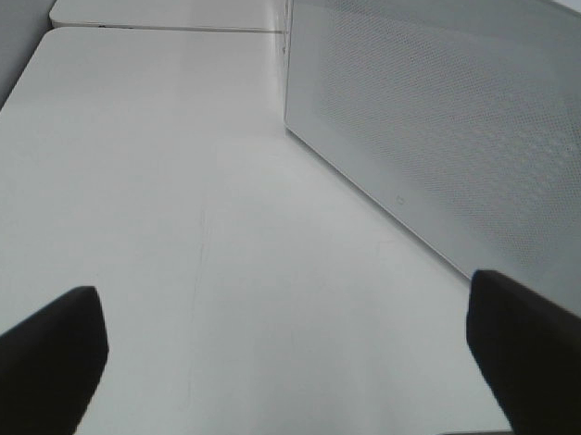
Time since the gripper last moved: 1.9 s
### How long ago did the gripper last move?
1.9 s

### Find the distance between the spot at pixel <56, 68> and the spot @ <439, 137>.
Approx. 0.509 m

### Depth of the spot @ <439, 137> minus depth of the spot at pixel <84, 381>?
Approx. 0.254 m

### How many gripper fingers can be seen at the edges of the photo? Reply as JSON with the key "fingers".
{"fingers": 2}

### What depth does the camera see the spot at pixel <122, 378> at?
Approx. 0.356 m

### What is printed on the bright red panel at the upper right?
The panel is grey, not red.

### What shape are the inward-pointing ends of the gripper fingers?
Tapered with rounded tips

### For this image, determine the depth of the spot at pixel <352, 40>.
Approx. 0.389 m

